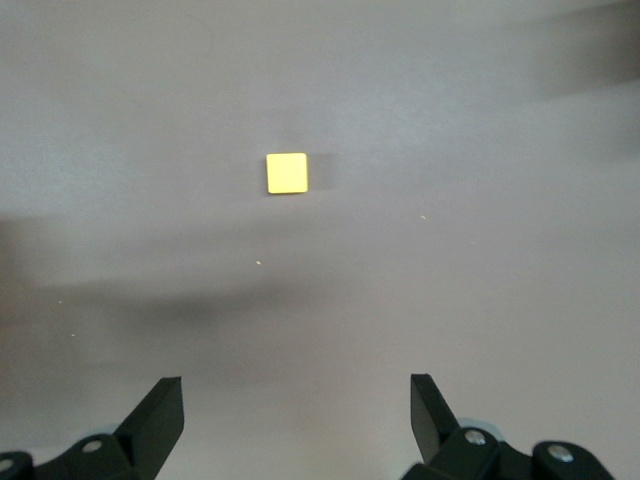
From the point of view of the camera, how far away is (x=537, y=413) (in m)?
0.600

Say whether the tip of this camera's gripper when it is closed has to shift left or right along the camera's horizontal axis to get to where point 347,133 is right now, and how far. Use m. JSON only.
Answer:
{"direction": "right", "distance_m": 0.045}

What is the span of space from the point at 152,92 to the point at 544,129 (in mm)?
537

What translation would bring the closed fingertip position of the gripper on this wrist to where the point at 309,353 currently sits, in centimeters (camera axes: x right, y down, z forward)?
(-0.9, 11.1, 42.5)

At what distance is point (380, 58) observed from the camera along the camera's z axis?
511mm

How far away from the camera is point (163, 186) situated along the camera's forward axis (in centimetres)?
54.7

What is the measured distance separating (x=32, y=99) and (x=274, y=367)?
51.1 centimetres

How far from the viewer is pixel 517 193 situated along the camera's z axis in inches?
21.24

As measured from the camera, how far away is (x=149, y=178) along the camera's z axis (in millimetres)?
545

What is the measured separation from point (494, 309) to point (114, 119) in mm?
607

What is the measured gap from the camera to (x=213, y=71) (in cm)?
51.7

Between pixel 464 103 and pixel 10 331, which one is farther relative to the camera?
pixel 10 331

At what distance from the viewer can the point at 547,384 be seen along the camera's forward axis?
0.591 m

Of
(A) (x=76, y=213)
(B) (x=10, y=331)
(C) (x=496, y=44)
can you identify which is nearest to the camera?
(C) (x=496, y=44)

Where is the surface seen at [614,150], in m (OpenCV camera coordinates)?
(0.401, -0.125, 0.526)

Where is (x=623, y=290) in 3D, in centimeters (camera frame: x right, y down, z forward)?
(44.1, 7.2, 56.2)

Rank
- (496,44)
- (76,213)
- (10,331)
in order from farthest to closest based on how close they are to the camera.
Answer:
(10,331), (76,213), (496,44)

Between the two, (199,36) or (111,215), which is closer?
(199,36)

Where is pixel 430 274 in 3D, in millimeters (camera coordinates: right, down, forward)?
(157, 48, 563)

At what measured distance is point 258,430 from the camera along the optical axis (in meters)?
0.614

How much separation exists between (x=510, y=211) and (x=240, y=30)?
1.456 feet

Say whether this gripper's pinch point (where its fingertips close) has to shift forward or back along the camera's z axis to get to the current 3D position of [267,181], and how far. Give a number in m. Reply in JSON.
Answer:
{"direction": "forward", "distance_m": 0.379}

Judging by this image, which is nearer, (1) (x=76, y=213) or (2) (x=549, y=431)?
(1) (x=76, y=213)

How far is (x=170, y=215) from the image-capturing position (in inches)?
21.81

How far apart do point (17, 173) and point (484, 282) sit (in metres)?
0.690

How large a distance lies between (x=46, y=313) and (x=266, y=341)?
13.34 inches

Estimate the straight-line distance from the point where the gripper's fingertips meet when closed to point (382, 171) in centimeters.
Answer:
41.6
